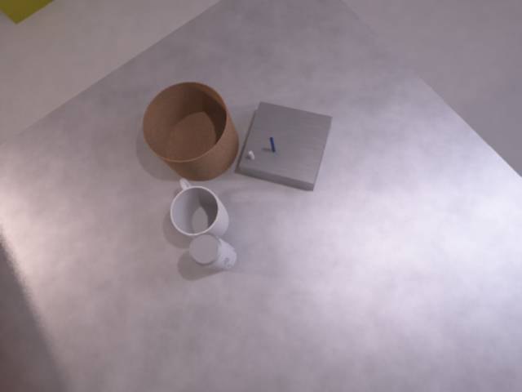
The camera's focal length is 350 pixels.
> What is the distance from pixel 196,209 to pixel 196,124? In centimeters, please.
18.9 cm
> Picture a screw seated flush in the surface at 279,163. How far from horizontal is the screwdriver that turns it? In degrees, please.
90°
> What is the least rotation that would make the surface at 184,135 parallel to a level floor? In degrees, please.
0°
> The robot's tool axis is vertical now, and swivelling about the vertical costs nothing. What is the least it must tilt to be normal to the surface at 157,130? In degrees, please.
90°
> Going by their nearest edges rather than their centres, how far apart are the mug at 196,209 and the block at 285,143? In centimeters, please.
7.6 cm
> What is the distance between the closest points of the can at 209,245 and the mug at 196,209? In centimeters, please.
0.5 cm
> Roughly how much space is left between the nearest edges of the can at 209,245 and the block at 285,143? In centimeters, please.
14.6 cm
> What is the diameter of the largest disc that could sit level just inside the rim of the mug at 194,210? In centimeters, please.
8.2 cm
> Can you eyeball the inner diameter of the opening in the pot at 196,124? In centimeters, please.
15.7 cm
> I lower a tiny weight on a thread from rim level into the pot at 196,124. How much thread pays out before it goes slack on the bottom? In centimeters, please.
11.0 cm
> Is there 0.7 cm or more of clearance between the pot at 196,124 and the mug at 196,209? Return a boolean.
true
